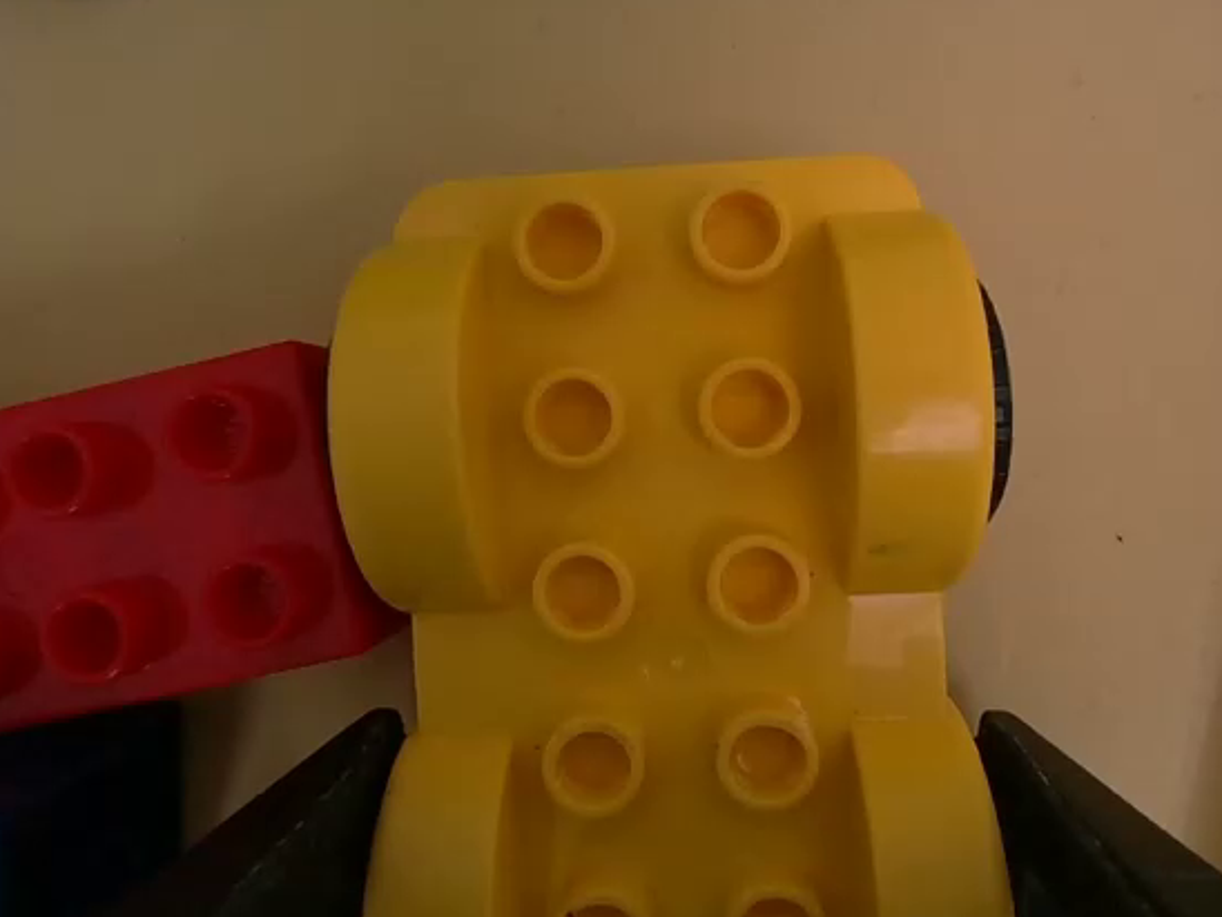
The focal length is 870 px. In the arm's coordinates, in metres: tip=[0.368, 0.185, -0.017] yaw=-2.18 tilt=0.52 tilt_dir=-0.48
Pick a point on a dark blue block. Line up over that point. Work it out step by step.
Dark blue block: at (68, 842)
Spot straight below the gripper: (681, 761)
Offset right in the picture ≈ -0.057 m
Offset up in the picture ≈ -0.003 m
Picture right, in the arm's axes = (cos(yaw), sin(yaw)) = (cos(-2.18), sin(-2.18)) = (-0.572, -0.820)
Picture up, in the arm's axes = (-sin(yaw), cos(yaw)) = (0.820, -0.572)
Move = offset right · picture right + offset up · picture up = -0.057 · (-0.572, -0.820) + (-0.003) · (0.820, -0.572) = (0.030, 0.048) m
New position = tip + move = (0.368, 0.185) + (0.030, 0.048) = (0.398, 0.233) m
Distance to move = √(0.030² + 0.048²) = 0.057 m
Already lined up (within 0.02 m)? 0.057 ≥ 0.02, so no
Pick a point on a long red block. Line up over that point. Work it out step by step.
Long red block: at (148, 529)
Spot straight below the gripper: (681, 761)
Offset right in the picture ≈ -0.051 m
Offset up in the picture ≈ 0.026 m
Picture right, in the arm's axes = (cos(yaw), sin(yaw)) = (cos(-2.18), sin(-2.18)) = (-0.572, -0.820)
Picture up, in the arm's axes = (-sin(yaw), cos(yaw)) = (0.820, -0.572)
Move = offset right · picture right + offset up · picture up = -0.051 · (-0.572, -0.820) + 0.026 · (0.820, -0.572) = (0.050, 0.027) m
New position = tip + move = (0.368, 0.185) + (0.050, 0.027) = (0.418, 0.212) m
Distance to move = √(0.050² + 0.027²) = 0.057 m
Already lined up (within 0.02 m)? 0.057 ≥ 0.02, so no
